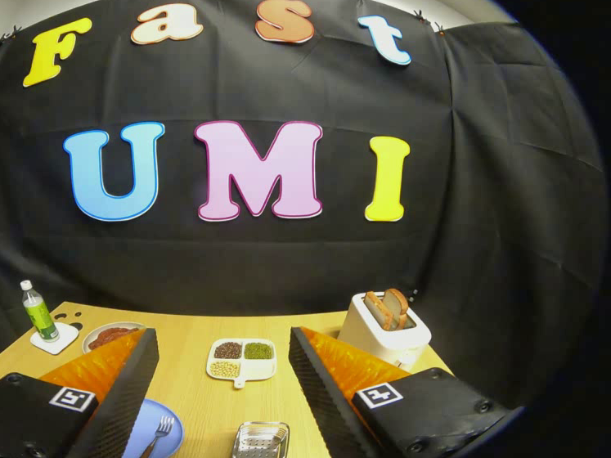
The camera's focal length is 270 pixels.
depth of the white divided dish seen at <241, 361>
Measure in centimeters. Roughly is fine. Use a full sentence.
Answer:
The white divided dish seen at <241, 361> appears at a camera distance of 54cm.
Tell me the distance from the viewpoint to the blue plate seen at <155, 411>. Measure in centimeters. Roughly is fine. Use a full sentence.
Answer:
In camera coordinates, the blue plate seen at <155, 411> has a depth of 33cm.
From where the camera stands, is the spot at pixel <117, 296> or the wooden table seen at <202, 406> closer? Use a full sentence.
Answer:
For the spot at pixel <117, 296> versus the wooden table seen at <202, 406>, closer to the camera is the wooden table seen at <202, 406>.
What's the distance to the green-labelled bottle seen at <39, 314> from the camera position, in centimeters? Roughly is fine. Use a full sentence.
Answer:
The estimated depth of the green-labelled bottle seen at <39, 314> from the camera is 40cm.
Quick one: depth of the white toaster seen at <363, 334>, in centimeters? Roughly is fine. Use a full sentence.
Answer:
From where the picture was taken, the white toaster seen at <363, 334> is about 49cm away.
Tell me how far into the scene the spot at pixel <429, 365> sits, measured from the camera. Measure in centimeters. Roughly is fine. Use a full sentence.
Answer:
The spot at pixel <429, 365> sits 56cm from the camera.
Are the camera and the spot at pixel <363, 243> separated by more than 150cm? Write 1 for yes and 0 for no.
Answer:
0
